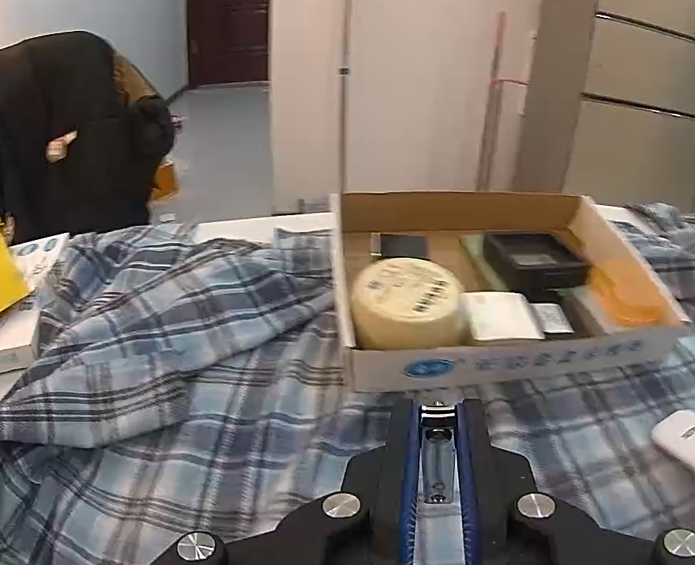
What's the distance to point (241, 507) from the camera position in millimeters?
219 millimeters
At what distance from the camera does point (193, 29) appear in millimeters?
3682 millimeters
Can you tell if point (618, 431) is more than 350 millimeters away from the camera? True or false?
False
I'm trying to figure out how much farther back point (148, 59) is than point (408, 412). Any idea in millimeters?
2945 millimeters
